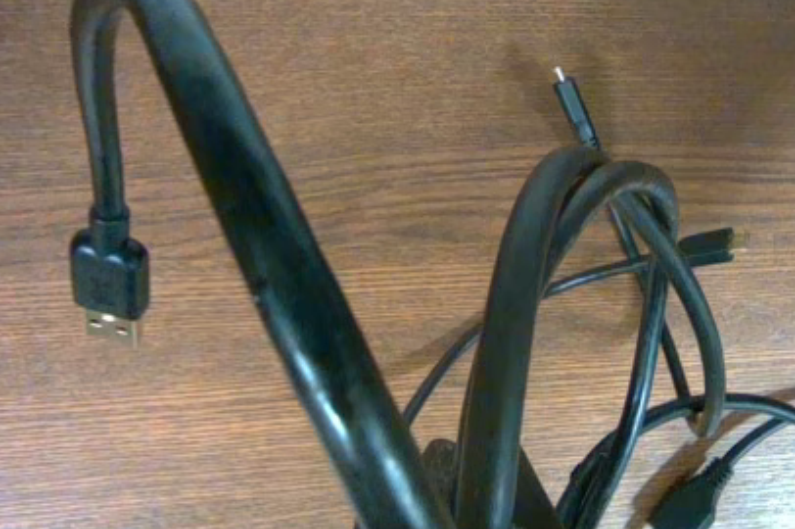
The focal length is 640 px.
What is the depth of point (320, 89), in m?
0.286
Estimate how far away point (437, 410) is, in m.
0.275
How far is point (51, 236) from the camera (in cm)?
26.2
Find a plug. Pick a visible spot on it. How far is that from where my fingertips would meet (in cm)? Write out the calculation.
Where the fingertips would meet: pixel (480, 475), depth ≈ 9.5 cm
Plug: pixel (684, 516), depth ≈ 27.9 cm
Ahead = object depth − fingertip depth = 27.9 − 9.5 = 18.4 cm
Right of the fingertips ≈ 8.8 cm
Down from the fingertips ≈ 8.3 cm
Distance = √(ahead² + right² + down²) = √(18.4² + 8.8² + 8.3²) = 22.0 cm
